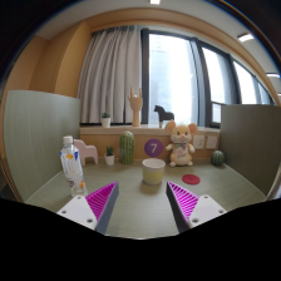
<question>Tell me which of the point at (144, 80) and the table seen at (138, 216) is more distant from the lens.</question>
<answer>the point at (144, 80)</answer>
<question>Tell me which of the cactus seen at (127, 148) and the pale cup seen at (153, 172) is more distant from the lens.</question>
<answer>the cactus</answer>
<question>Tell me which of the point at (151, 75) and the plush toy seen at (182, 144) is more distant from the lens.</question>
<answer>the point at (151, 75)</answer>
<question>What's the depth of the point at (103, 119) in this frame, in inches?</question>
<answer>26.1 in</answer>
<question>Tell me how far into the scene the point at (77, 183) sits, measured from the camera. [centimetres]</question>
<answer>27.7 cm</answer>
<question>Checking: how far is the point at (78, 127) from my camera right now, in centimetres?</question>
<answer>65.2 cm</answer>
